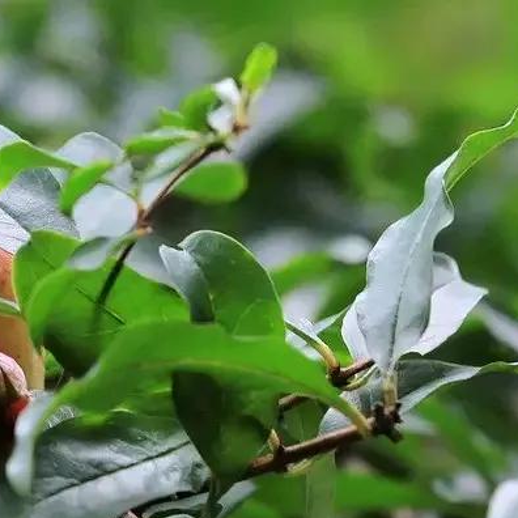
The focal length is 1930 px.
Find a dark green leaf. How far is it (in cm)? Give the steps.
Pixel: (166, 360)
Endpoints: (20, 417), (294, 349)
Size in pixels = sqrt((294 - 20)^2 + (417 - 349)^2) = 282 px
Actual size: about 5.7 cm
Distance from the camera = focal length * actual size / size in pixels = 1930 * 5.7 / 282 = 39.0 cm
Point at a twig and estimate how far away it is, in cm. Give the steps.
Pixel: (148, 216)
Endpoints: (96, 309), (216, 140)
Size in pixels = sqrt((216 - 96)^2 + (309 - 140)^2) = 207 px
Actual size: about 4.6 cm
Distance from the camera = focal length * actual size / size in pixels = 1930 * 4.6 / 207 = 42.9 cm
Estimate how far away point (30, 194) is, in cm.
44.9
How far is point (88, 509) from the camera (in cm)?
40.3
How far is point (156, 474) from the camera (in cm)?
41.9
